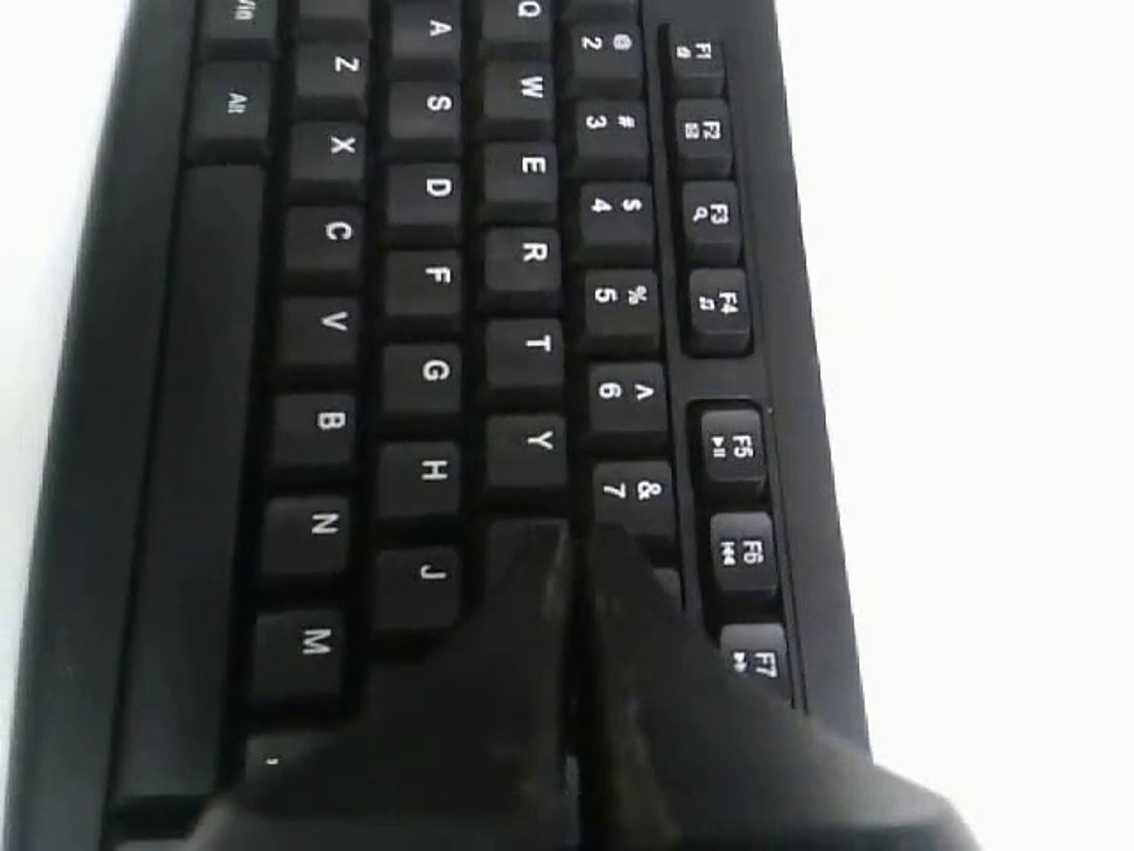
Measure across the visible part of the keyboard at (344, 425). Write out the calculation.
Physical size ≈ 14.4 cm
Edges: (55, 425), (823, 425)
Apparent size = 823 − 55 = 768 px
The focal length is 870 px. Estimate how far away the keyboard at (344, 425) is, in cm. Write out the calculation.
Depth = focal length × physical size ÷ apparent size = 870 × 14.4 ÷ 768 = 16.3 cm
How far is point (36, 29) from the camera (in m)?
0.201
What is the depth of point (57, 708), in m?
0.146
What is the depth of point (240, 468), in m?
0.156
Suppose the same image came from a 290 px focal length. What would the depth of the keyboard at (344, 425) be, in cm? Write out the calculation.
Depth = focal length × physical size ÷ apparent size = 290 × 14.4 ÷ 768 = 5.4 cm
